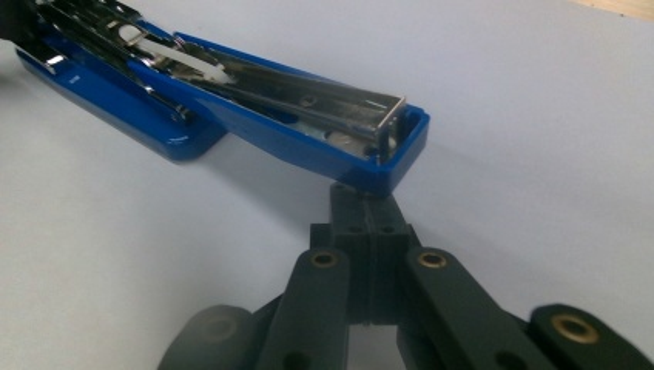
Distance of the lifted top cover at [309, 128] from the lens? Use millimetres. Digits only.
101

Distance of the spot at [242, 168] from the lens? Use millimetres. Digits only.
137

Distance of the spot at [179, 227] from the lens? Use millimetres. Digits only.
123

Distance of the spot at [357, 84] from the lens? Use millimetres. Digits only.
163

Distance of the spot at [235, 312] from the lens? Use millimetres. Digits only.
59

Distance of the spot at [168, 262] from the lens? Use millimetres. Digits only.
116

